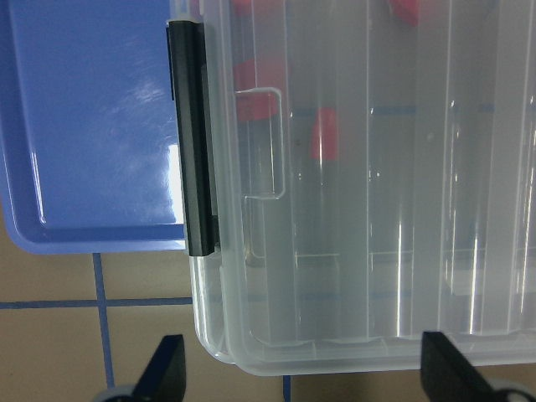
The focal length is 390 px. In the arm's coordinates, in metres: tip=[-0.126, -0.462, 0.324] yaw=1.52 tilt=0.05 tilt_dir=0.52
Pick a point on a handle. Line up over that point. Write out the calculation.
Handle: pixel (185, 33)
Where the gripper would land: (274, 207)
Error right in the picture ~ -0.066 m
Error up in the picture ~ 0.159 m
Picture right, in the arm's axes = (cos(yaw), sin(yaw)) = (cos(1.52), sin(1.52)) = (0.051, 0.999)
Picture up, in the arm's axes = (-sin(yaw), cos(yaw)) = (-0.999, 0.051)
Move = error right * picture right + error up * picture up = -0.066 * (0.051, 0.999) + 0.159 * (-0.999, 0.051) = (-0.162, -0.058) m
Target = tip + move = (-0.126, -0.462) + (-0.162, -0.058) = (-0.288, -0.520) m
Distance to move = sqrt((-0.162)**2 + (-0.058)**2) = 0.172 m
Lined up before moving (within 0.02 m)? 0.172 >= 0.02, so no
